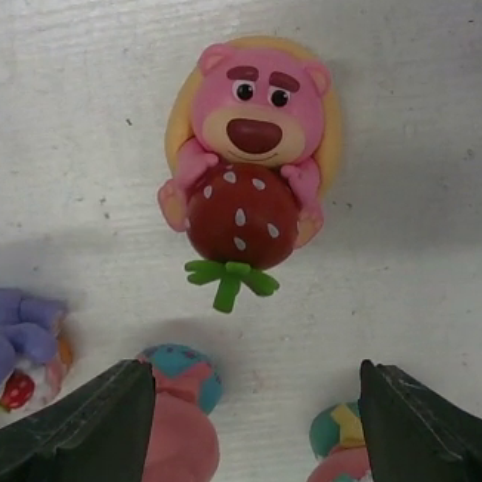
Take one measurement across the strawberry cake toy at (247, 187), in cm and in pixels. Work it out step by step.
Real size ~ 7.8 cm
Edge pixels: (233, 307), (266, 37)
Size in pixels = sqrt((266 - 233)**2 + (307 - 37)**2) = 272 px
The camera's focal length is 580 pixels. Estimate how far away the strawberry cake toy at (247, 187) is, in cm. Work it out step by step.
Depth = focal length * real size / size in pixels = 580 * 7.8 / 272 = 16.6 cm
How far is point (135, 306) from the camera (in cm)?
21.8
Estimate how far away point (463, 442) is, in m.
0.09
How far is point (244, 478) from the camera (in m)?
0.25
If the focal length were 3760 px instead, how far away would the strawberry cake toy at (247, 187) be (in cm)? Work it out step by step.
Depth = focal length * real size / size in pixels = 3760 * 7.8 / 272 = 107.8 cm
